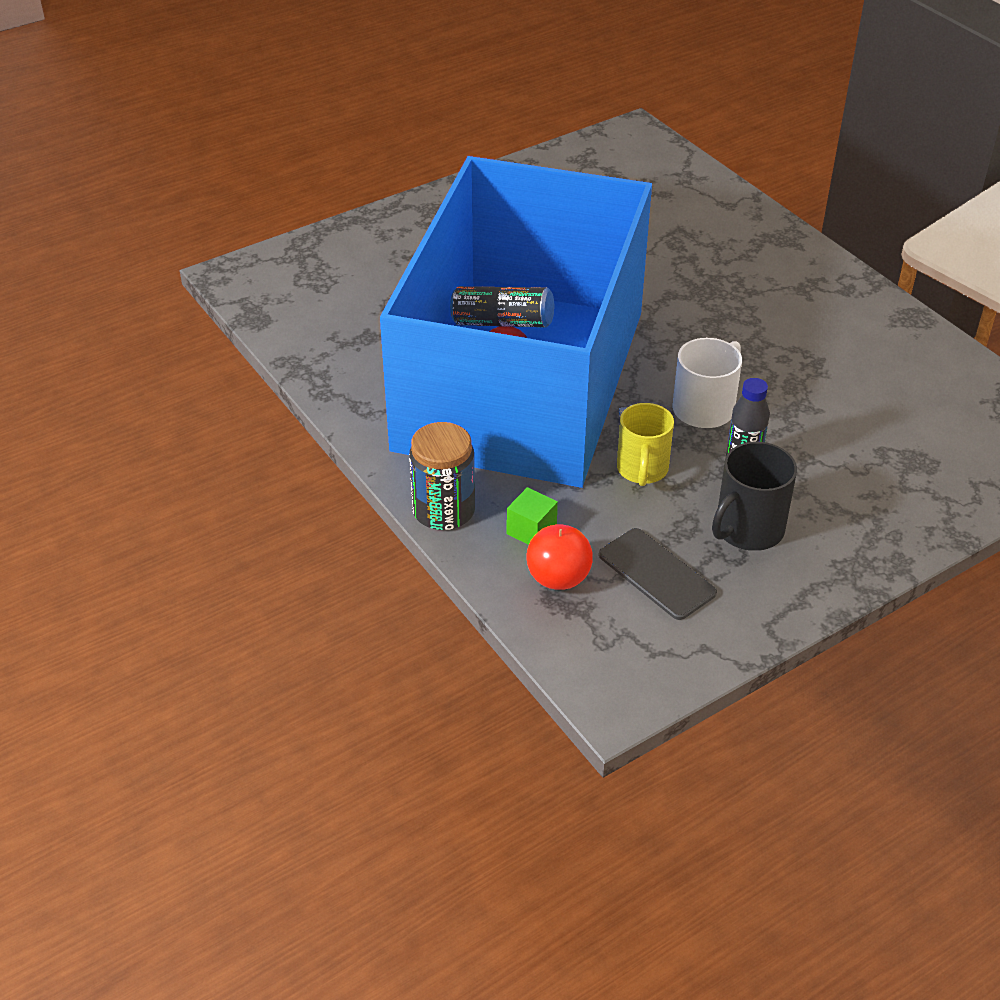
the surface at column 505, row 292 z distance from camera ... 196 cm
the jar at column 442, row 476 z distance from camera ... 174 cm
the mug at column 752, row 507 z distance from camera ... 174 cm
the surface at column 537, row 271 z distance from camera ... 212 cm
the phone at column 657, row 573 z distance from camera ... 175 cm
